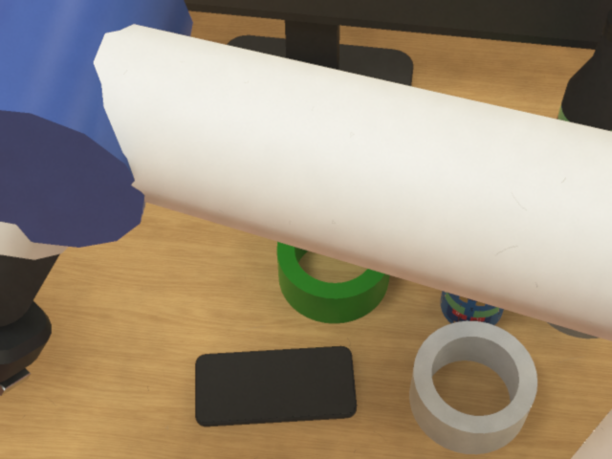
Let me check the distance from point column 476, row 192 to the phone at column 274, row 386. Reply in plain English.
Answer:
Straight-line distance, point column 476, row 192 to the phone at column 274, row 386: 22.9 inches.
Between the phone at column 274, row 386 and point column 8, row 49, which is further from where the shot was taken? Use a full sentence.
Answer:
Between point column 8, row 49 and the phone at column 274, row 386, the one lying at greater depth is the phone at column 274, row 386.
Distance of point column 183, row 94 from the lens? Use a full sentence.
Answer:
Seen from the camera, point column 183, row 94 lies at a depth of 14.3 inches.
Q: distance between point column 183, row 94 and point column 78, row 196? Use a full sentence.
Answer:
From point column 183, row 94 to point column 78, row 196 it is 2.7 inches.
Quick one: point column 334, row 45 or point column 30, row 424, which is farther out from the camera? Use a full sentence.
Answer:
Comparing point column 30, row 424 with point column 334, row 45, the object at greater depth is point column 334, row 45.
Based on this photo, what's the distance between point column 8, row 49 and point column 569, row 89? Use a full sentence.
Answer:
Measured in 3D, the distance from point column 8, row 49 to point column 569, row 89 is 25.2 inches.
